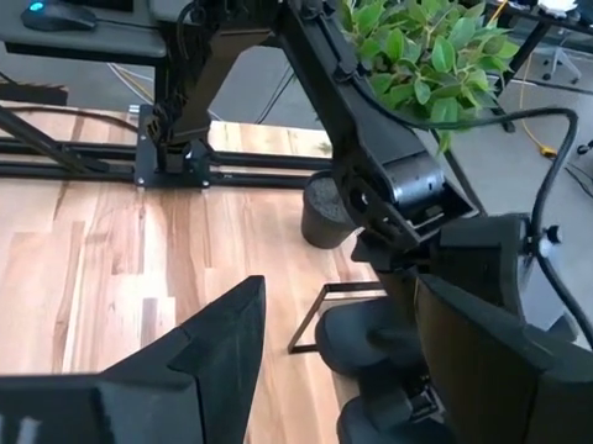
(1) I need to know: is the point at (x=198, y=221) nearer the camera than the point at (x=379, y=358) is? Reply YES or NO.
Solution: NO.
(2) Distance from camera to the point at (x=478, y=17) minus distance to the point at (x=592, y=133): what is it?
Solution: -110.8 inches.
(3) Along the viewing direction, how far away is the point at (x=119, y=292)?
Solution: 22.4 inches.
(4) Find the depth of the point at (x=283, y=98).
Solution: 92.2 inches.
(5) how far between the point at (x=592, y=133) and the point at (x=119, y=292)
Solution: 153.7 inches.
